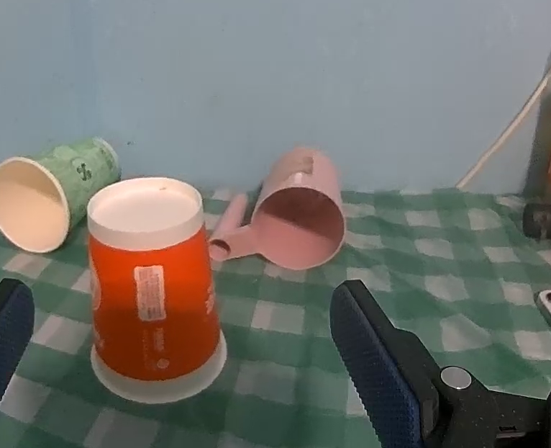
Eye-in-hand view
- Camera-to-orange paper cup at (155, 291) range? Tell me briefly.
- Its depth is about 204 mm.
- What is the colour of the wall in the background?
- Light blue
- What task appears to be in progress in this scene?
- A gripper appears to be approaching objects on a table in order to pick one up.
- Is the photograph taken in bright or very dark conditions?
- Bright conditions
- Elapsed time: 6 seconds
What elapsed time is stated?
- 6 seconds
